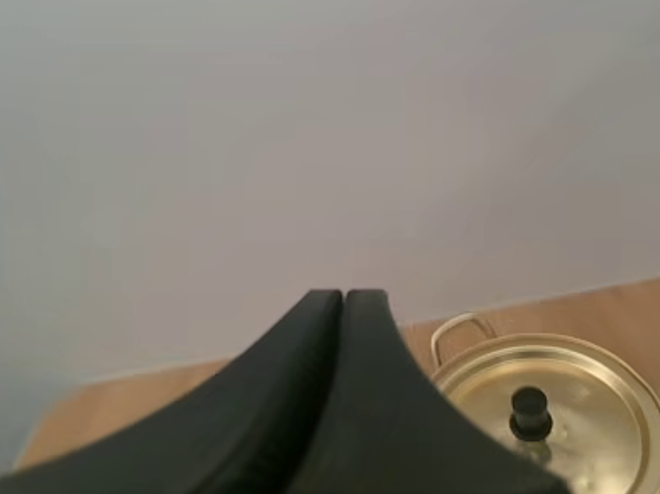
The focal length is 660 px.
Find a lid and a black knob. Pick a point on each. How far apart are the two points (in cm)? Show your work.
Lid: pixel (557, 398), depth ≈ 44.9 cm
Black knob: pixel (530, 420), depth ≈ 41.1 cm
Offset in the image plane ≈ 2.5 cm
Depth offset = 44.9 - 41.1 = 3.8 cm
Straight-line distance = √(offset in the image plane² + depth offset²) = √(2.5² + 3.8²) = 4.5 cm
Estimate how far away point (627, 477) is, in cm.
38.9
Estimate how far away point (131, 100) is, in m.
0.506
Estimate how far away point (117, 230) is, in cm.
56.2
